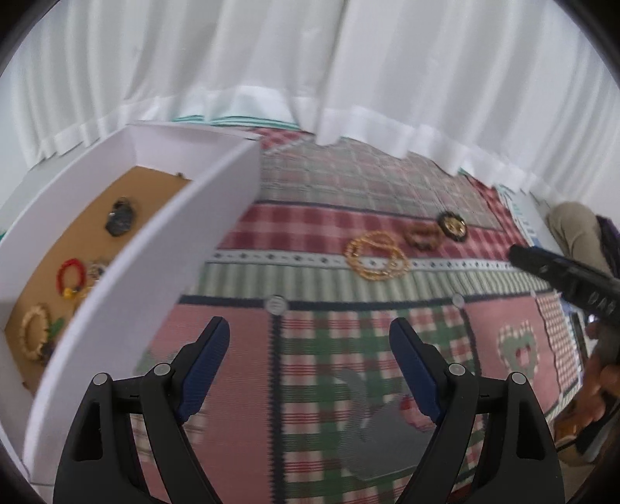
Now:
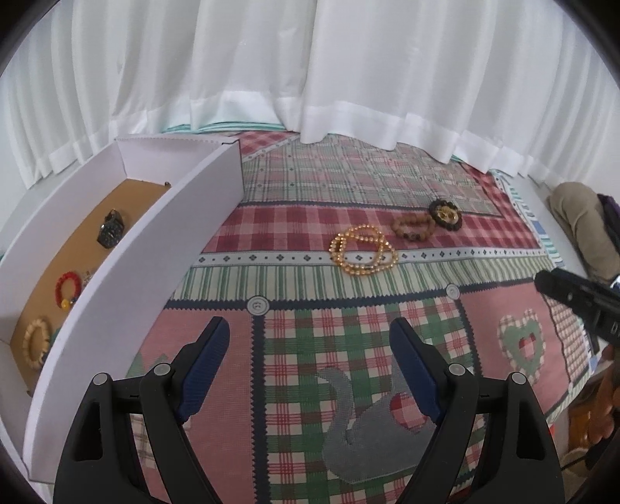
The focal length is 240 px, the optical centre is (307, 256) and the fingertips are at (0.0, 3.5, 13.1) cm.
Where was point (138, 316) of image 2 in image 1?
[152, 311]
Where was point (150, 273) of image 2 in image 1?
[167, 268]
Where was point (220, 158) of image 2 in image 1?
[243, 153]
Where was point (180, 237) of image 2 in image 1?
[199, 232]
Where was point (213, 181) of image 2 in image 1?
[235, 177]
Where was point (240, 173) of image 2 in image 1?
[259, 170]
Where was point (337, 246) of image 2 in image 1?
[352, 250]
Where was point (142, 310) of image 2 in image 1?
[154, 304]
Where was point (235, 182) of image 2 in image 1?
[254, 178]
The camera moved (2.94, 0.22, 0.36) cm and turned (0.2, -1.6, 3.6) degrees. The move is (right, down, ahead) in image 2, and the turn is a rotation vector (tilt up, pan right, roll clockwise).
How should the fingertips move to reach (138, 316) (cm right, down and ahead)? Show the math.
Same point in image 1: (152, 311)
Lens distortion: too large to triangulate
Estimated depth ≈ 19.1 cm
Right of the camera ≈ -17.0 cm
Down from the camera ≈ 6.0 cm
From the fingertips = (right, down, depth) - fingertips = (-17.0, 6.0, 19.1) - (0.0, 3.5, 13.1) = (-17.0, 2.5, 6.0) cm
Would closing now pinch that exact spot? no
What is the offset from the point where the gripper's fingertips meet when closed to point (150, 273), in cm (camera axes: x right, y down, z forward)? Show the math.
Same point in image 1: (167, 268)
Lens distortion: too large to triangulate
Estimated depth ≈ 19.8 cm
Right of the camera ≈ -15.5 cm
Down from the camera ≈ 1.7 cm
From the fingertips = (right, down, depth) - fingertips = (-15.5, 1.7, 19.8) - (0.0, 3.5, 13.1) = (-15.5, -1.8, 6.7) cm
Would closing now pinch that exact spot? no
